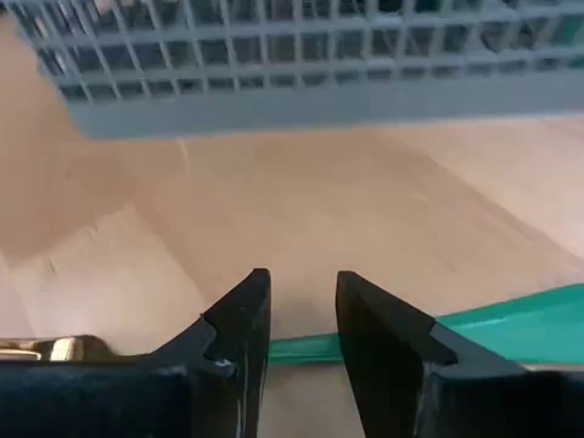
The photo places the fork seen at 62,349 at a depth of 4 inches.
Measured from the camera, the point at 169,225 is 6 inches away.
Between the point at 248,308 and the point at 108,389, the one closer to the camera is the point at 108,389.
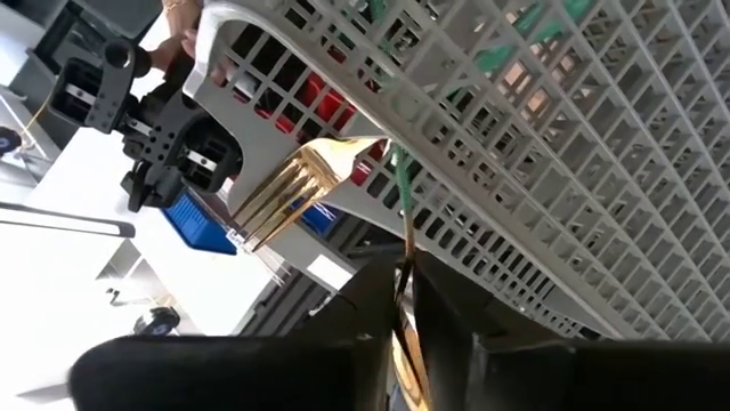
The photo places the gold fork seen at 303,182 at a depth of 7 inches.
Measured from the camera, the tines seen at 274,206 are 7 inches away.
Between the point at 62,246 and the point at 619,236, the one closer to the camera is the point at 619,236.
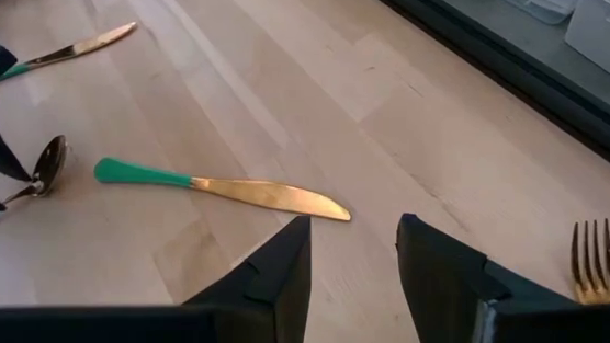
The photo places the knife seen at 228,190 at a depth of 11 inches.
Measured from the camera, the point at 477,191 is 9 inches away.
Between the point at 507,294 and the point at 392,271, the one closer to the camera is the point at 507,294.
